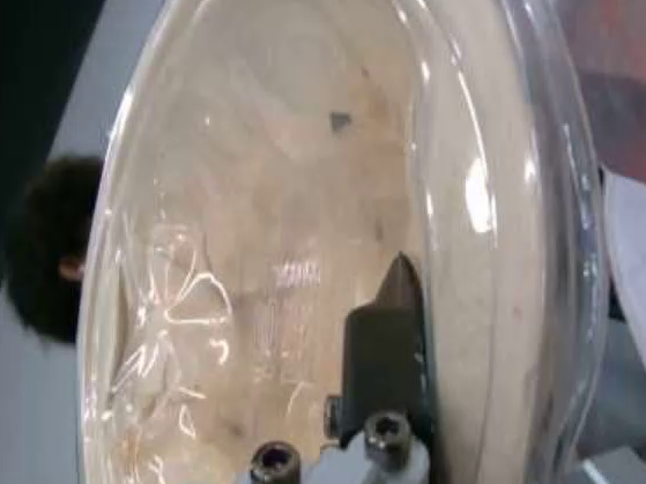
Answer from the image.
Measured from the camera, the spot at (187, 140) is 0.213 m away.
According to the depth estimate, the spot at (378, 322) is 0.126 m from the camera.
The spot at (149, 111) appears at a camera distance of 0.217 m.
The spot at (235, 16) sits 0.193 m from the camera.
